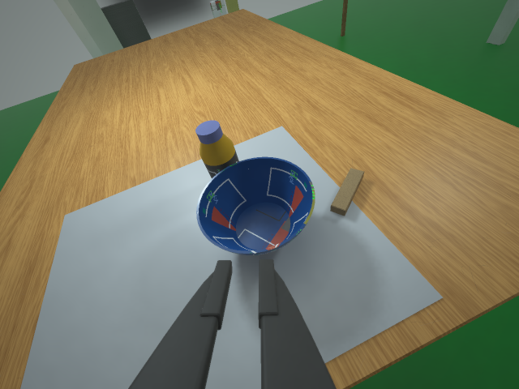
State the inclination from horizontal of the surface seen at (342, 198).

0°

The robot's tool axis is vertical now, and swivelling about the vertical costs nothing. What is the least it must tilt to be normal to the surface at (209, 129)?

2°

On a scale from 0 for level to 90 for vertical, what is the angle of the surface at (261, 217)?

0°

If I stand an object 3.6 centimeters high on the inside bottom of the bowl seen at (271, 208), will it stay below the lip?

Yes

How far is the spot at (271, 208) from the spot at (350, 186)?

10.5 centimeters

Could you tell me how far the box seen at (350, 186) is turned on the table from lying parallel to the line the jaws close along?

57°

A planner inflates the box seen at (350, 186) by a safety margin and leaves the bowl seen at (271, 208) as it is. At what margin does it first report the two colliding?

4.1 centimeters

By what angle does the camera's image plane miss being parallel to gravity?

49°

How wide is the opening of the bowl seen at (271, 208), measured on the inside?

12.2 centimeters

